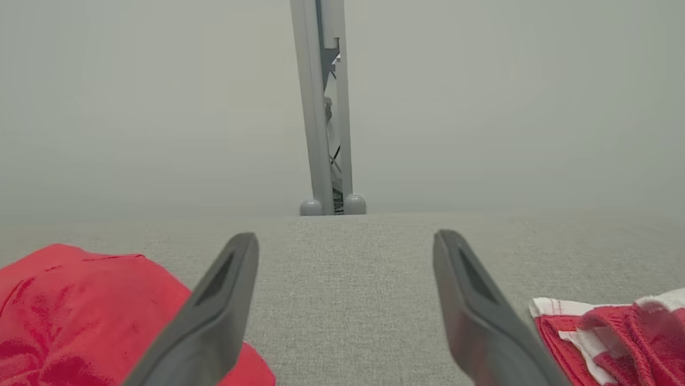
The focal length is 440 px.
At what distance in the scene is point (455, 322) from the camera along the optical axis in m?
0.085

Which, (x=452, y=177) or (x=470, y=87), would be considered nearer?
(x=470, y=87)

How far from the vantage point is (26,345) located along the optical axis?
0.674ft

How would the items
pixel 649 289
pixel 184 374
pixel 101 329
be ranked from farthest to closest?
pixel 649 289 > pixel 101 329 > pixel 184 374

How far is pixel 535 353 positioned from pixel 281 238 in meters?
0.358

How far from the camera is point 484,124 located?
69.7 cm

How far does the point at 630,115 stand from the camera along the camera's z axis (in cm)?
67.9

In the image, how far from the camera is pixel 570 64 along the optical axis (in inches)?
25.55

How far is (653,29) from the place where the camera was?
62.2 centimetres

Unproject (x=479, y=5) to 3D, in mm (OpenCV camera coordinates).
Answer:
(193, -264, 621)

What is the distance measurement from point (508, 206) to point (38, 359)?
71.0 cm

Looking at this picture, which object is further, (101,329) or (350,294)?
(350,294)

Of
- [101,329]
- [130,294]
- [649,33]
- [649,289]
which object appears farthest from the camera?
[649,33]

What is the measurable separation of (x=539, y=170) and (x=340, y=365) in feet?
1.927

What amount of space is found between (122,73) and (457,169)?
21.85 inches

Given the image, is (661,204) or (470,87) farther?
(661,204)

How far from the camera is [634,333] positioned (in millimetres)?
232

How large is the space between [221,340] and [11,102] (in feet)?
2.658

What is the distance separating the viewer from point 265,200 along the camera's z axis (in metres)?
0.766

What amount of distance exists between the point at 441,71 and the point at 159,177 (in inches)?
19.52

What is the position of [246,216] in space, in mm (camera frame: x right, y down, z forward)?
(-172, 43, 777)

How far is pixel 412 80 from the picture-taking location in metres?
0.673

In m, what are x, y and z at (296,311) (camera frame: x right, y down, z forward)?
(-0.034, 0.086, 0.311)
